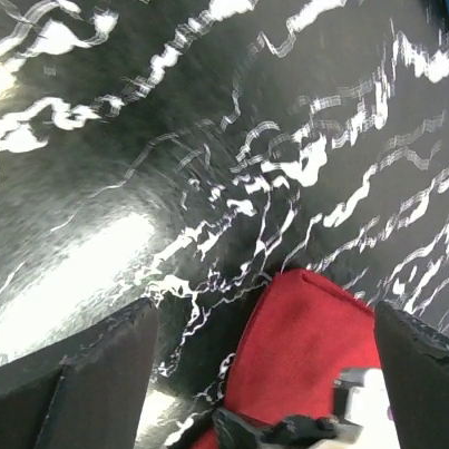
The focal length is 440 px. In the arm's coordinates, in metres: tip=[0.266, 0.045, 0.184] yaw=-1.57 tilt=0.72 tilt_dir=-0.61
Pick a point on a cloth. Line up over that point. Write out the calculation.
Cloth: at (309, 332)
Where the gripper would land: (156, 213)
Gap right in the picture: about 0.124 m
Gap up in the picture: about -0.114 m
Picture right, in the arm's axes = (cos(yaw), sin(yaw)) = (cos(-1.57), sin(-1.57)) = (0.001, -1.000)
Picture up, in the arm's axes = (-sin(yaw), cos(yaw)) = (1.000, 0.001)
Move = gap right * picture right + gap up * picture up = 0.124 * (0.001, -1.000) + (-0.114) * (1.000, 0.001) = (-0.114, -0.124) m
Target = tip + move = (0.266, 0.045) + (-0.114, -0.124) = (0.152, -0.079) m
Length of the move = sqrt((-0.114)^2 + (-0.124)^2) = 0.168 m
Lined up to begin with (within 0.02 m)? 0.168 >= 0.02, so no
